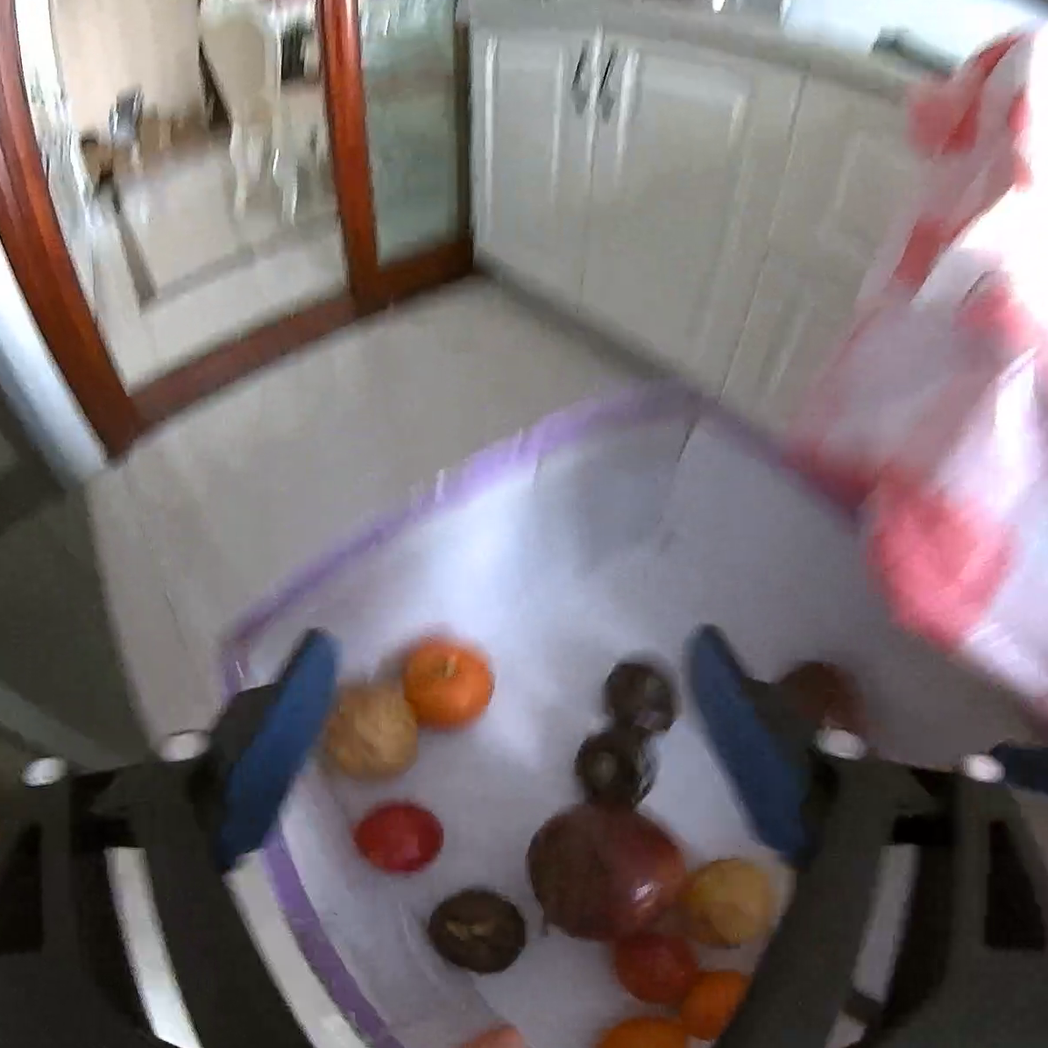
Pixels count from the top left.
Operator: Planning a pinch grasp on the orange: how wide is it (centimeters)? Reply in plain English.
Robot: The physical width of the orange comes out to 4.2 centimeters.
Operator: How far away from the viewer does the small red tomato sit (centimeters)? Reply in plain English.
Robot: The estimated depth of the small red tomato from the camera is 18.8 centimeters.
